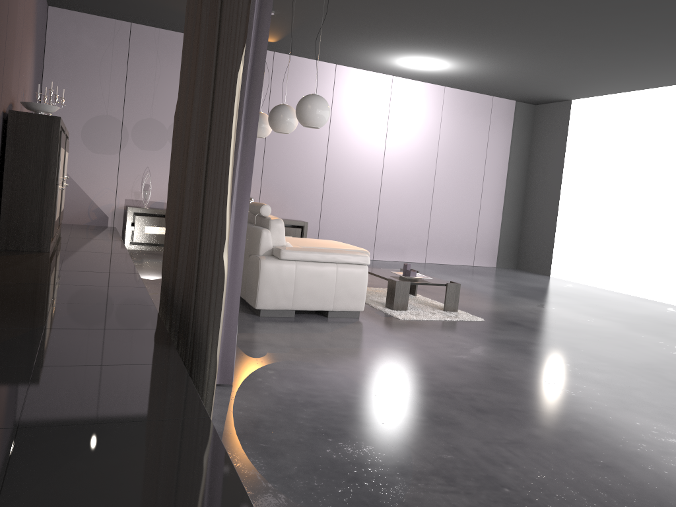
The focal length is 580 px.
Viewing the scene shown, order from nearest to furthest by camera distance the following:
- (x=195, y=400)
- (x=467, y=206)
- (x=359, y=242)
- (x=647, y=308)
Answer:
1. (x=195, y=400)
2. (x=647, y=308)
3. (x=359, y=242)
4. (x=467, y=206)

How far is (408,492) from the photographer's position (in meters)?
2.00

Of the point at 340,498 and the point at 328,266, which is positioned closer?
the point at 340,498

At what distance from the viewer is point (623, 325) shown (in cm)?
582

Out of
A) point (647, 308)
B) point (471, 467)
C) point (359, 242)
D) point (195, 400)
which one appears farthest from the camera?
point (359, 242)

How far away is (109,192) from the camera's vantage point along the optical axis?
7898mm

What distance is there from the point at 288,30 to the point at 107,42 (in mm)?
2441

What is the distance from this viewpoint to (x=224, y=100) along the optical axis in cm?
255

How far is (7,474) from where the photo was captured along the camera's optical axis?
128 centimetres

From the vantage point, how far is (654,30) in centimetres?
597

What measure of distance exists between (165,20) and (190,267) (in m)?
5.48

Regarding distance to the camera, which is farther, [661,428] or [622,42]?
[622,42]

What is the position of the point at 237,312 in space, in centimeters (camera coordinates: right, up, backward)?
(-48, -43, -284)

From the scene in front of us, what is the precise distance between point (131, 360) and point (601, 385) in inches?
111

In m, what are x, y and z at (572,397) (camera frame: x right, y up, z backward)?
(1.32, -0.97, -3.29)

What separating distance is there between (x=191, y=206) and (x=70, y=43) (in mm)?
5534

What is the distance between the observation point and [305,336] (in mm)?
4030

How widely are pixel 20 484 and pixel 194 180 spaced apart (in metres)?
2.07

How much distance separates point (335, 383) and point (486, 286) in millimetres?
5104

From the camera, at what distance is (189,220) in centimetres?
325

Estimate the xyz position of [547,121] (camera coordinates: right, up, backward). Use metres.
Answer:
(3.70, 1.82, -10.32)

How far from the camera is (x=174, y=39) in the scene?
8.06 meters

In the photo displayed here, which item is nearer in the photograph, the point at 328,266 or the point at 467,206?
the point at 328,266
